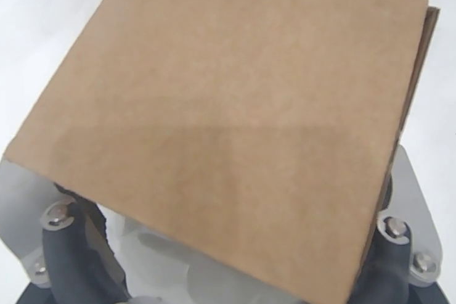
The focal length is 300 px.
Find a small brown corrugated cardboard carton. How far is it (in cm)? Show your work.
Location: (231, 101)
Opposite edges: (96, 11), (394, 150)
Size in pixels = √((394 - 96)² + (150 - 11)²) = 329 px
Physical size ≈ 8.5 cm
Distance from the camera = focal length · physical size / size in pixels = 300 · 8.5 / 329 = 7.8 cm
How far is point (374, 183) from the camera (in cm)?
6.6
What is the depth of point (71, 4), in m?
0.180
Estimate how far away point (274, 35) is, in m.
0.077
